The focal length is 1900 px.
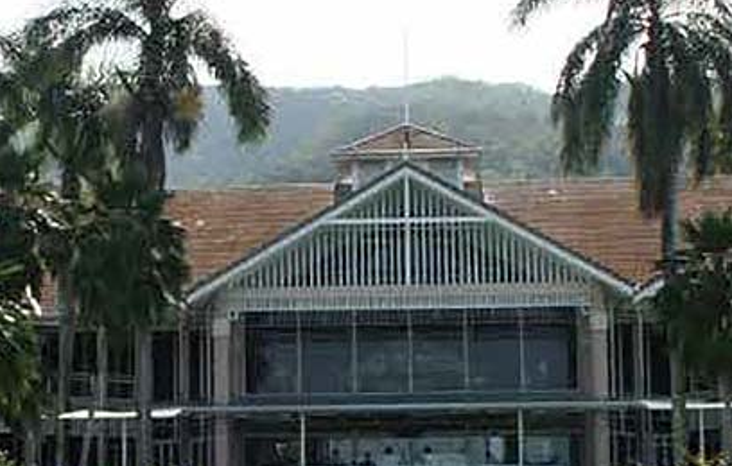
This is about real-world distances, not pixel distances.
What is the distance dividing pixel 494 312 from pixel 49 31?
1206cm

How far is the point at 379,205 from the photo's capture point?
43.9 m

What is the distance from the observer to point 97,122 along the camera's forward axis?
140ft

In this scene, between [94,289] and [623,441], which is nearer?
[94,289]

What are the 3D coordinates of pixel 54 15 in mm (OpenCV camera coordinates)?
(-6863, -4809, 42485)

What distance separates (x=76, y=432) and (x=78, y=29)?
11.1 metres

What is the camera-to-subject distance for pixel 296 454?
4568cm

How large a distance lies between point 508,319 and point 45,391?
1113 centimetres

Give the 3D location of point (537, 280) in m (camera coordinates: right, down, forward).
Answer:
(3.95, 1.10, 43.72)

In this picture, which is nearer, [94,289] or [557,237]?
[94,289]

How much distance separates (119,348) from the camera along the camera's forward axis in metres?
46.6

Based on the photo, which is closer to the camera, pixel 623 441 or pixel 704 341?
pixel 704 341

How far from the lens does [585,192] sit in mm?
51312

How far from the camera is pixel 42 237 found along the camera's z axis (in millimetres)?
38701

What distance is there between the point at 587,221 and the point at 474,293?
22.0ft

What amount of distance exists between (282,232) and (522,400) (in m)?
6.94

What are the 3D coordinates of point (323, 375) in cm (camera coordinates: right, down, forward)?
(-100, 338, 4503)

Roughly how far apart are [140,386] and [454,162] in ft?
39.8

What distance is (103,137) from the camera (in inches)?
1681

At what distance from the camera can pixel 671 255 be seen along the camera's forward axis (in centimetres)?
3940

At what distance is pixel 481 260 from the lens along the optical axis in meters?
43.9
